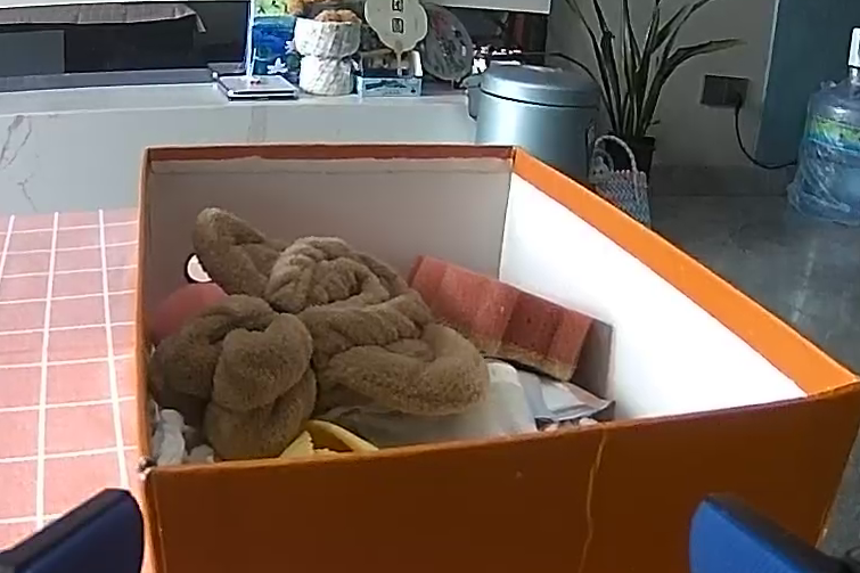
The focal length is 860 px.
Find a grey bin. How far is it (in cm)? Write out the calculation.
Position in the image: (532, 106)
Edges: (470, 104), (596, 129)
Size in the image = √((596 − 470)² + (129 − 104)²) = 128 px
Real size ≈ 25.5 cm
Distance = focal length × real size ÷ size in the image = 860 × 25.5 ÷ 128 = 171.3 cm
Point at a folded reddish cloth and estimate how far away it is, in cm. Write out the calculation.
Position in the image: (509, 317)
Edges: (408, 287), (588, 353)
Size in the image = √((588 − 408)² + (353 − 287)²) = 192 px
Real size ≈ 8.7 cm
Distance = focal length × real size ÷ size in the image = 860 × 8.7 ÷ 192 = 39.0 cm
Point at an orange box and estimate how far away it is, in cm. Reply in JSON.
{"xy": [504, 556], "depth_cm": 21.3}
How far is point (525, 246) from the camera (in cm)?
47.9
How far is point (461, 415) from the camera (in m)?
0.332
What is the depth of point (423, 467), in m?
0.195
